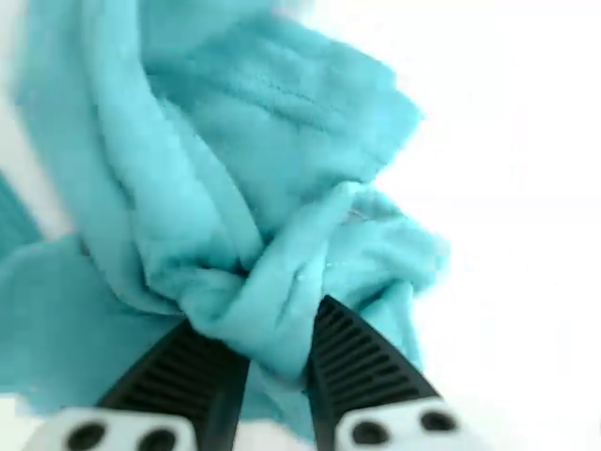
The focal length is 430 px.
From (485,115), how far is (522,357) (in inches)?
4.08

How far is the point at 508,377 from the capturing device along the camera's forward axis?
182 millimetres

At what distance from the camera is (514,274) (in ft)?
0.54

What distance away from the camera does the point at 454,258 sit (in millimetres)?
161

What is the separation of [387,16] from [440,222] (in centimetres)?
7.2

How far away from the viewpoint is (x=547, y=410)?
18.9 cm

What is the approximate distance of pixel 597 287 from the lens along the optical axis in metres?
0.16

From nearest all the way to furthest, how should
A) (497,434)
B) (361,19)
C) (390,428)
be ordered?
(390,428), (361,19), (497,434)

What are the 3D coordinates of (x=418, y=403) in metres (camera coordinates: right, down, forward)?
(0.024, 0.034, 0.080)

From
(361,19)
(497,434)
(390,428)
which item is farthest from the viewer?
(497,434)

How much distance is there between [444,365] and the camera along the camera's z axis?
0.594ft

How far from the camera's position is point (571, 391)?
0.603 feet

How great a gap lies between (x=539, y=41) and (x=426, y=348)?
119mm

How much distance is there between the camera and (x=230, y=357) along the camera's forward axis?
0.10m

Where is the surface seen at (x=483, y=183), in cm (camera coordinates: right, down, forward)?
(6.8, -1.3, 15.1)

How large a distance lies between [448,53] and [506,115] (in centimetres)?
2.9

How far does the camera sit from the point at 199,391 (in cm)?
8.6

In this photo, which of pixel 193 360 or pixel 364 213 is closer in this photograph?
pixel 193 360

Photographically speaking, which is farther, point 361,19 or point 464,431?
point 361,19

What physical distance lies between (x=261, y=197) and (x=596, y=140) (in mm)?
114

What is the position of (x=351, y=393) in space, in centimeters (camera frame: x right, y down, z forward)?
(1.2, 3.5, 8.6)

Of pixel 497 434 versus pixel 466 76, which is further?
pixel 497 434

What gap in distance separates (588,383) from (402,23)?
168mm
